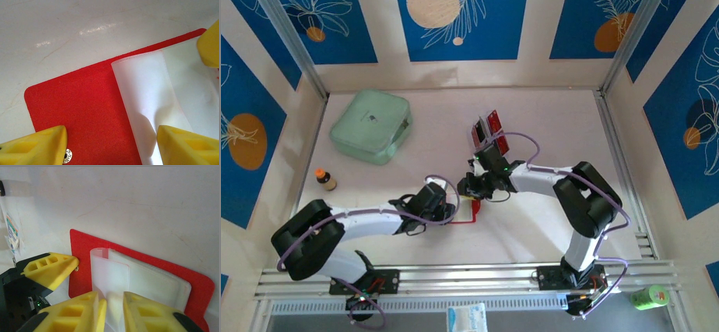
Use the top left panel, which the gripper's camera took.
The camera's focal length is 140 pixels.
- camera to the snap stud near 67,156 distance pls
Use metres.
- 0.093 m
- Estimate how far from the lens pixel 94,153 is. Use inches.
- 3.8 in
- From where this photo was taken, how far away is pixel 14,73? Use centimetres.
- 9.7 cm
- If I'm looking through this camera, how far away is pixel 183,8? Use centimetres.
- 12.4 cm
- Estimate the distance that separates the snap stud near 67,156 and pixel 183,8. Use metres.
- 0.158 m
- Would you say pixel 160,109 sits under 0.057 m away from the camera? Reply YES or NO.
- NO
